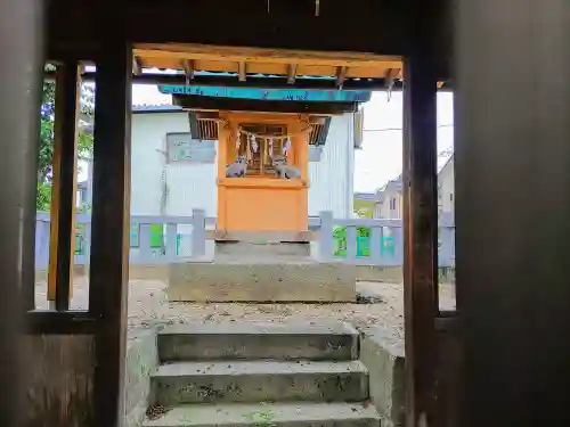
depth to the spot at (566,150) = 2.22 metres
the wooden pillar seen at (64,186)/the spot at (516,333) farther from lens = the wooden pillar seen at (64,186)
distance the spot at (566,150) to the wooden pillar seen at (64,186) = 2.41 metres
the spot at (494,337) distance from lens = 2.24 metres
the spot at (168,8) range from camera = 3.22 metres
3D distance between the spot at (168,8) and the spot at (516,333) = 2.28 metres
